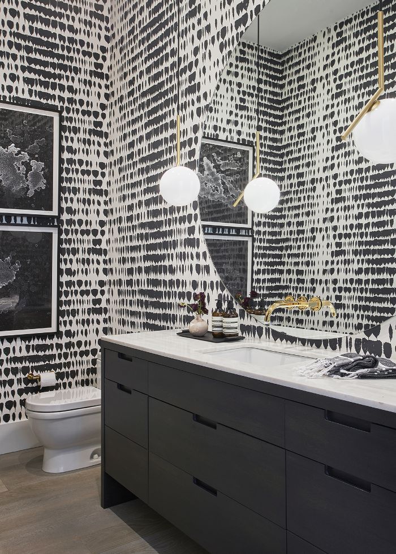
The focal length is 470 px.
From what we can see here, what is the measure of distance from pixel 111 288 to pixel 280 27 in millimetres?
2217

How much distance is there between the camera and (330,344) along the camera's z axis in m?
1.91

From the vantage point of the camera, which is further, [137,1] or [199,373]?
[137,1]

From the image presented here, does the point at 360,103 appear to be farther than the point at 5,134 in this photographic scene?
No

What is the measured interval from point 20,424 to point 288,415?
2.45 m

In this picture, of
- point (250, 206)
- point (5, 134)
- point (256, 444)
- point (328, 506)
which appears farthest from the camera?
point (5, 134)

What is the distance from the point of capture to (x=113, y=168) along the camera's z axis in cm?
361

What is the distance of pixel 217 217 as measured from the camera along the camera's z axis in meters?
2.45

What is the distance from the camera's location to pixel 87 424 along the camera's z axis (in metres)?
2.84

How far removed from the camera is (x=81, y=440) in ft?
9.43

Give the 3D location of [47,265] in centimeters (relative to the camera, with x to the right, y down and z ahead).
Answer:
(-107, -8, 338)

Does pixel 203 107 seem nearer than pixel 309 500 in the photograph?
No

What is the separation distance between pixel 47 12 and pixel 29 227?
1.56m

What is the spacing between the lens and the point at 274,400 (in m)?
1.42

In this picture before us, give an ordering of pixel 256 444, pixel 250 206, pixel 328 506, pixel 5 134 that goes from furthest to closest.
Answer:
pixel 5 134 > pixel 250 206 > pixel 256 444 > pixel 328 506

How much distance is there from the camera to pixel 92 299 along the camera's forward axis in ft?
11.8

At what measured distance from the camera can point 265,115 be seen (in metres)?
2.14

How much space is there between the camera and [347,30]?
1.78 meters

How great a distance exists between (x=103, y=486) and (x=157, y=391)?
2.58ft

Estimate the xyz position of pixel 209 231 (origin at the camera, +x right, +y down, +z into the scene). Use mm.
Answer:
(62, -243, 2527)

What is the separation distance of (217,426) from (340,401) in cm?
55

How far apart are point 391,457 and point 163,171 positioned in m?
2.27

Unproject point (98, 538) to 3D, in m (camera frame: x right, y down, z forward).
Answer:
(-0.44, 1.17, 2.12)
